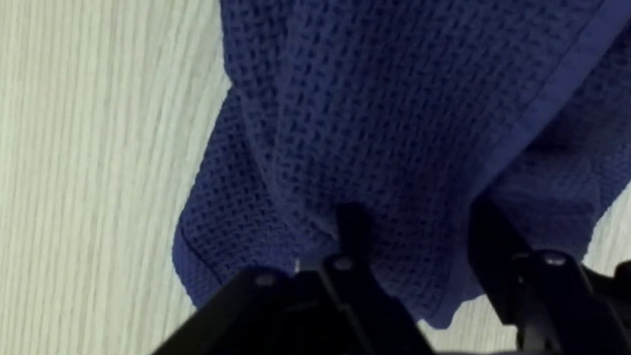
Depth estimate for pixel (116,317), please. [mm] 257
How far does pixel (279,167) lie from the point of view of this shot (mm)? 154
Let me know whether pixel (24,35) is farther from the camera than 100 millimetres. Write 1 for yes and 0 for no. 1
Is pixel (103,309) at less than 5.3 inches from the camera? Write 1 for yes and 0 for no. 0
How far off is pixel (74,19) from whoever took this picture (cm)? 25.2
